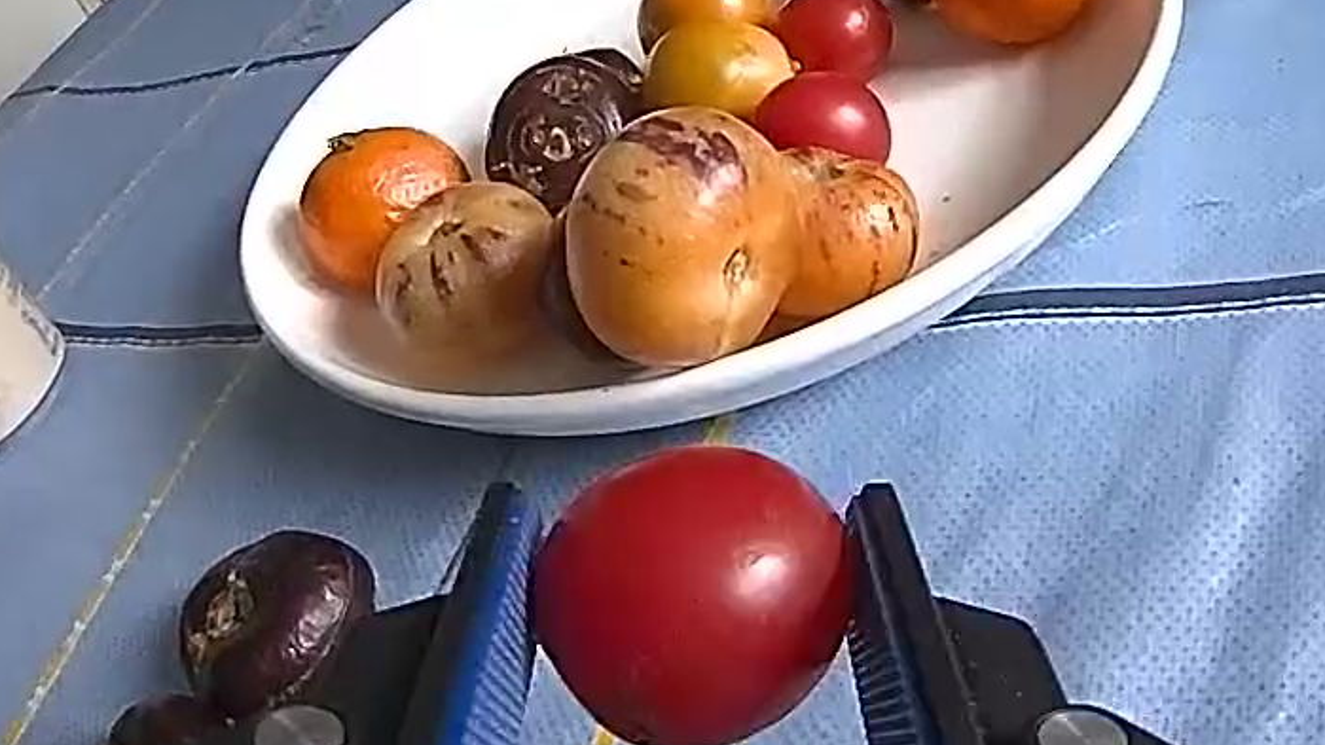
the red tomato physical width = 0.032 meters
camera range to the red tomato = 0.104 meters
